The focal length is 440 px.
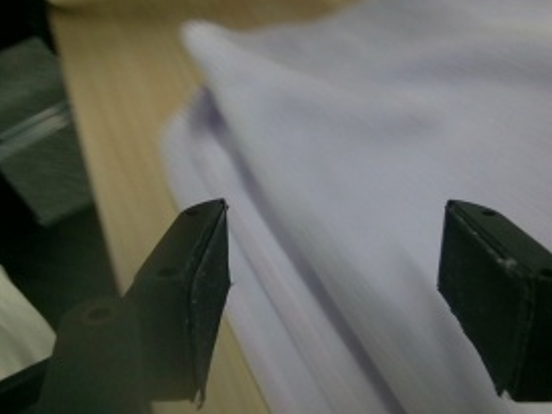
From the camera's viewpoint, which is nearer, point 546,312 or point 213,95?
point 546,312

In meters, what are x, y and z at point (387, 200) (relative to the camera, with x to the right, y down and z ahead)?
(0.046, -0.002, 0.178)

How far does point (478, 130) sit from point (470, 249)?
0.373 ft

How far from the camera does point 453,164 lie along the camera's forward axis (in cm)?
17.8

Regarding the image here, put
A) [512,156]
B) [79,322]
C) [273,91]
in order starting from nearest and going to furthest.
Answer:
[79,322] < [512,156] < [273,91]

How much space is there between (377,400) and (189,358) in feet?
0.29

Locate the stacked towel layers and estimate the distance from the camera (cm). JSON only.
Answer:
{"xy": [494, 116], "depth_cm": 18.4}

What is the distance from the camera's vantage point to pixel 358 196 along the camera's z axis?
0.599 ft

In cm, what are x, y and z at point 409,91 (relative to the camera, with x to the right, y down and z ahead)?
(6.3, -5.4, 20.4)

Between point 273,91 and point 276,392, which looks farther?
point 273,91

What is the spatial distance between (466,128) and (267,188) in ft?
0.29

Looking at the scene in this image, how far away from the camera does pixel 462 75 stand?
0.652ft

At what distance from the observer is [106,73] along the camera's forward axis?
11.28 inches

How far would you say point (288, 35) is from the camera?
9.91 inches

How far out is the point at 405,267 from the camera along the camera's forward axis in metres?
0.16

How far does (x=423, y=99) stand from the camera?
199mm

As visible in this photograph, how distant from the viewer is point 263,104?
216 millimetres

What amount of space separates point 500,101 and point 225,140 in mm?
128
